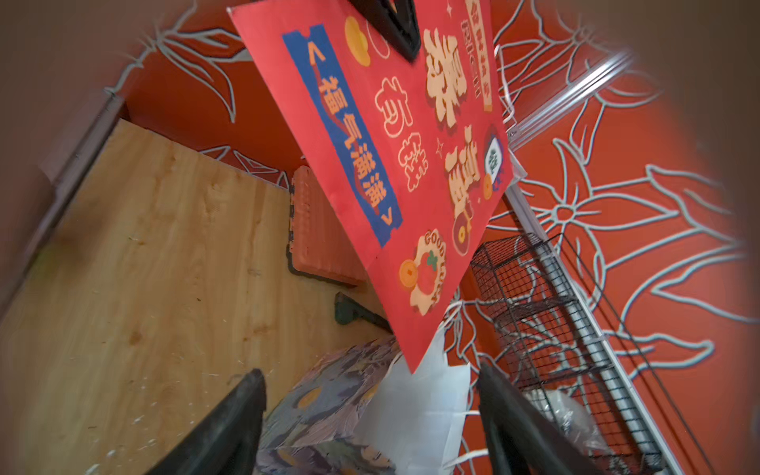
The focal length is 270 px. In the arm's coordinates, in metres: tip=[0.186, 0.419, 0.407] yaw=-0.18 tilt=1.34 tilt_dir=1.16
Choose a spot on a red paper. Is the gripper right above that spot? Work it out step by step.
Red paper: at (397, 127)
Spot straight below the gripper: (130, 471)
Error right in the image ~ -0.008 m (measured parallel to the ground, though from here the point appears right of the landing spot)
Error up in the image ~ 0.133 m
Image right, in the arm's axes = (cos(yaw), sin(yaw)) = (cos(-0.18), sin(-0.18)) = (0.984, -0.179)
Image up, in the arm's axes = (-sin(yaw), cos(yaw)) = (0.179, 0.984)
Move = error right * image right + error up * image up = -0.008 * (0.984, -0.179) + 0.133 * (0.179, 0.984) = (0.016, 0.132) m
Goal = tip + move = (0.186, 0.419) + (0.016, 0.132) = (0.202, 0.551) m
Length of the move = sqrt(0.016**2 + 0.132**2) = 0.133 m
Lined up (within 0.02 m)? 0.133 >= 0.02, so no
